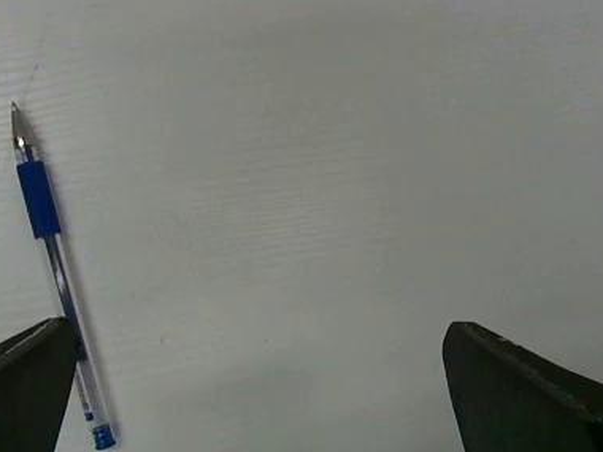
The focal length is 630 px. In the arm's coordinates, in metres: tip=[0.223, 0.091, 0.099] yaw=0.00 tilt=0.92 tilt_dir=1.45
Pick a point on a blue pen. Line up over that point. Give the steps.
Blue pen: at (56, 268)
Going straight down, the gripper lands at: (221, 313)
Gap right in the picture ≈ -0.064 m
Gap up in the picture ≈ 0.018 m
Picture right, in the arm's axes = (cos(yaw), sin(yaw)) = (cos(0.00), sin(0.00)) = (1.000, 0.000)
Picture up, in the arm's axes = (-sin(yaw), cos(yaw)) = (0.000, 1.000)
Move = gap right × picture right + gap up × picture up = -0.064 × (1.000, 0.000) + 0.018 × (0.000, 1.000) = (-0.064, 0.018) m
New position = tip + move = (0.223, 0.091) + (-0.064, 0.018) = (0.159, 0.109) m
Distance to move = √((-0.064)² + 0.018²) = 0.066 m
Lined up before the move (within 0.02 m)? 0.066 ≥ 0.02, so no
